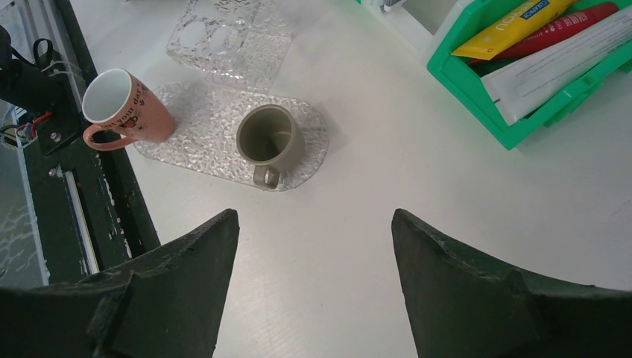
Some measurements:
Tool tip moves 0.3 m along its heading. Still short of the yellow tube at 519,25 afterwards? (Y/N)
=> N
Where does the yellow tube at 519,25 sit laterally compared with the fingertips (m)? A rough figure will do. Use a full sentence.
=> To be in line with the yellow tube at 519,25, the fingertips should slide 0.18 m right.
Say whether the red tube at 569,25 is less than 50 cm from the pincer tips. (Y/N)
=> Y
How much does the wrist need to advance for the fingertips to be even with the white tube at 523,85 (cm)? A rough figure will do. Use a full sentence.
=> Along the tool axis, the white tube at 523,85 sits beyond the tool tip by 15 cm.
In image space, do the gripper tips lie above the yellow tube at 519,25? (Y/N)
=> N.
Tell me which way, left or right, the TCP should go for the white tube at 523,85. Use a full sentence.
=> Relative to my fingers, the white tube at 523,85 is on my right.
